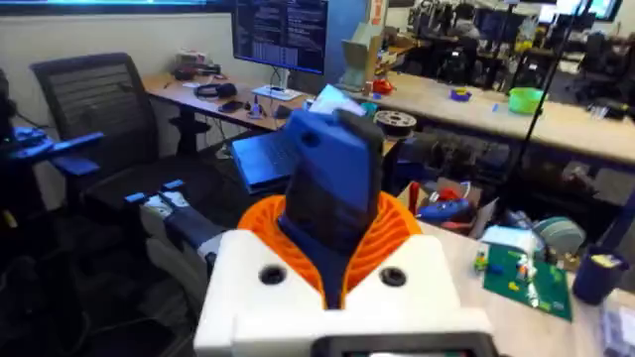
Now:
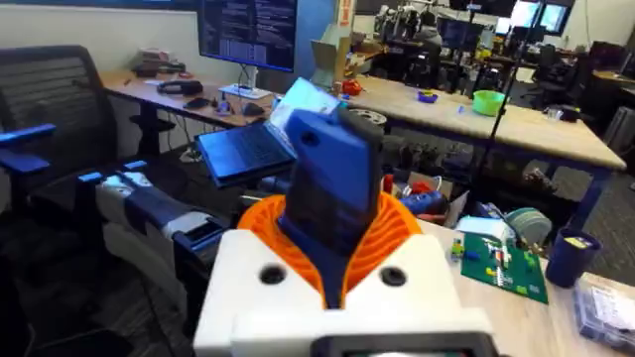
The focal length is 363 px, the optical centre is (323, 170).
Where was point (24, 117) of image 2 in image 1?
[76, 121]
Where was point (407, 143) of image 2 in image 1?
[439, 141]
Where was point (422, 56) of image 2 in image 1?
[455, 52]
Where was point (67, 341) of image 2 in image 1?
[116, 328]
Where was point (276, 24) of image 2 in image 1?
[307, 27]
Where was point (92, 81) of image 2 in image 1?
[135, 86]
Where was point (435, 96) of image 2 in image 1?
[468, 94]
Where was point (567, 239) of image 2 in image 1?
[593, 257]
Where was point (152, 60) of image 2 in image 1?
[190, 63]
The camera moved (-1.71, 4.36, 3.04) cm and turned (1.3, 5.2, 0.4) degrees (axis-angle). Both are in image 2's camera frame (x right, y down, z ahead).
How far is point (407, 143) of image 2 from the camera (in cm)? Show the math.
Same point in image 1: (439, 141)
Lens distortion: small
Without the rotation = (439, 141) rotated by (-1.3, -5.2, -0.4) degrees = (403, 149)
Shift in y = 149 - 143 = 6 px, too small to triangulate
Depth ≈ 279.7 cm
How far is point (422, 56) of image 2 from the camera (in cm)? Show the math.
Same point in image 1: (455, 52)
Lens distortion: small
Without the rotation = (455, 52) rotated by (-1.3, -5.2, -0.4) degrees = (417, 63)
Shift in y = 63 - 56 = 7 px, too small to triangulate
Depth ≈ 270.2 cm
